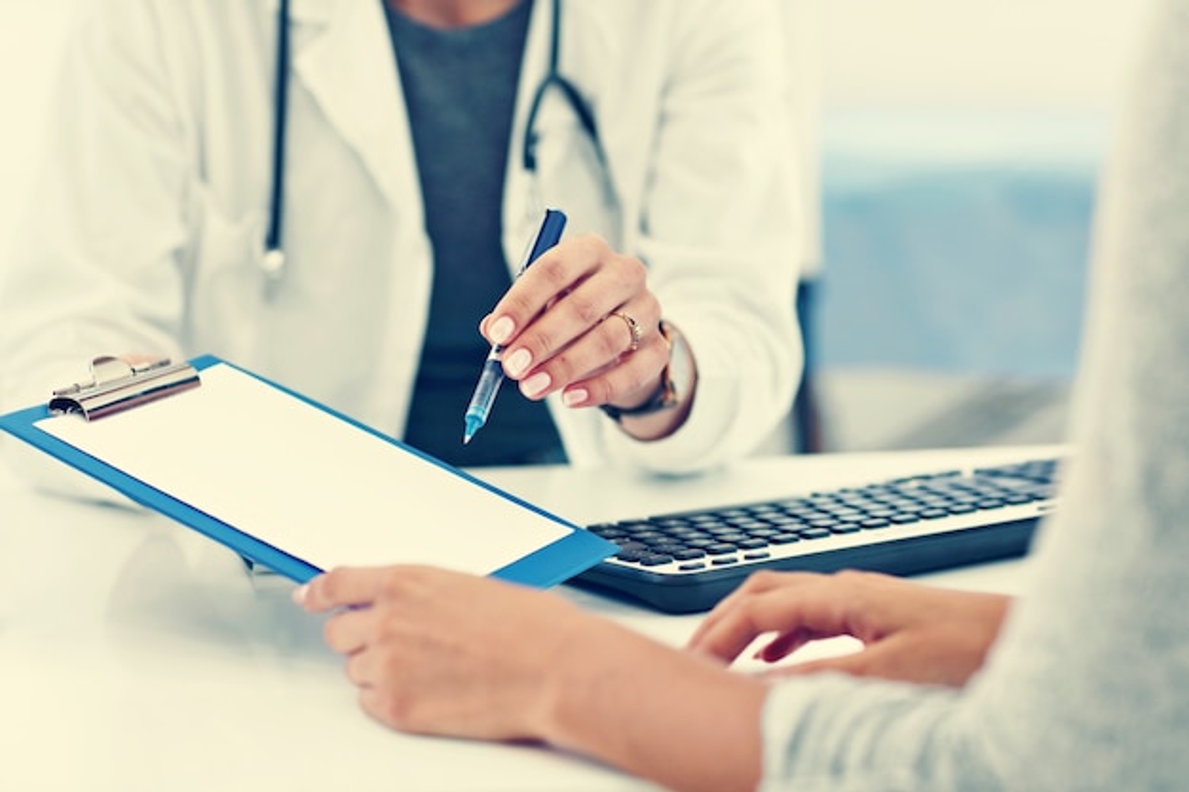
**Question:** Which is the closer of the two, the point at (x=297, y=183) or the blue pen located at (x=496, y=352)?
**Answer:** The blue pen located at (x=496, y=352).

**Question:** As seen in the photo, which lies farther from the camera: the metal clip of clipboard located at (x=122, y=386) or the point at (x=221, y=287)?
**Answer:** The point at (x=221, y=287).

**Question:** Okay, the point at (x=694, y=443) versus the point at (x=1131, y=337): which one's closer to the camera?
**Answer:** The point at (x=1131, y=337).

**Question:** distance the metal clip of clipboard located at (x=122, y=386) and the blue pen located at (x=496, y=352)
A rough figure will do.
**Answer:** Around 0.2 m.

